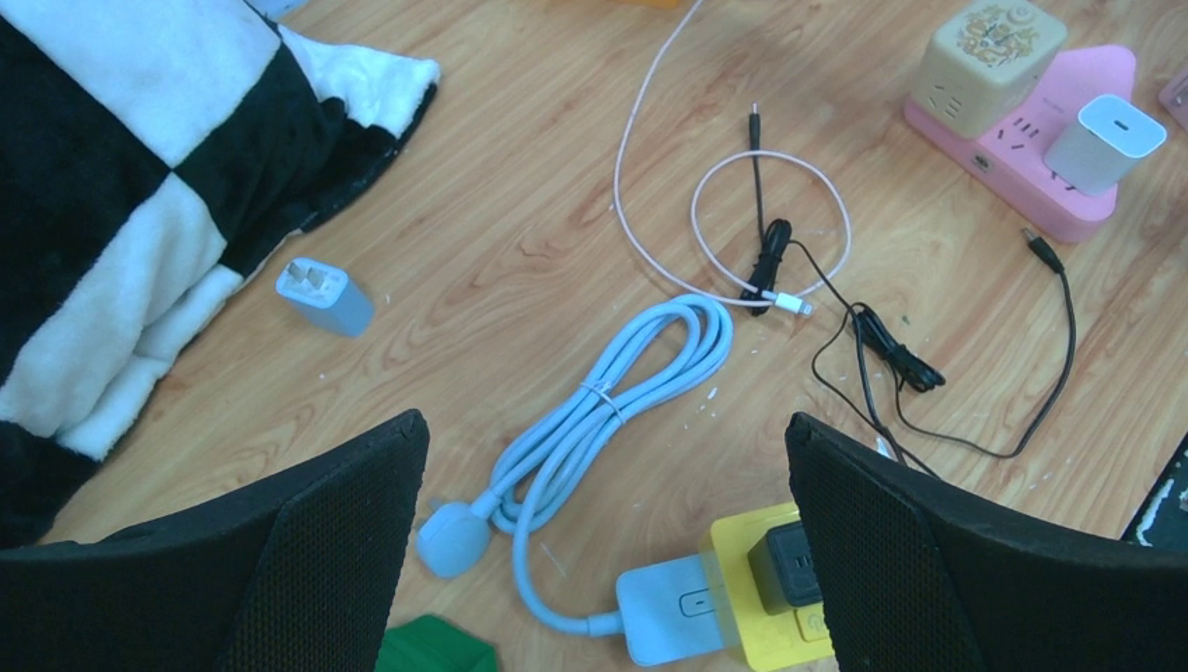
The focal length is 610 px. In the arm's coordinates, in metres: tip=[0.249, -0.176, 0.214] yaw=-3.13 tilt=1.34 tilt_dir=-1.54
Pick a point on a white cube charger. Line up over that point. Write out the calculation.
White cube charger: pixel (1111, 139)
Spot straight below the gripper: (628, 542)
Offset right in the picture ≈ 0.274 m
Offset up in the picture ≈ 0.210 m
Picture right, in the arm's axes = (cos(yaw), sin(yaw)) = (cos(-3.13), sin(-3.13)) = (-1.000, -0.012)
Picture up, in the arm's axes = (-sin(yaw), cos(yaw)) = (0.012, -1.000)
Move = offset right × picture right + offset up × picture up = 0.274 × (-1.000, -0.012) + 0.210 × (0.012, -1.000) = (-0.271, -0.213) m
Goal = tip + move = (0.249, -0.176) + (-0.271, -0.213) = (-0.022, -0.389) m
Distance to move = √((-0.271)² + (-0.213)²) = 0.345 m
Lined up before the move (within 0.02 m)? 0.345 ≥ 0.02, so no
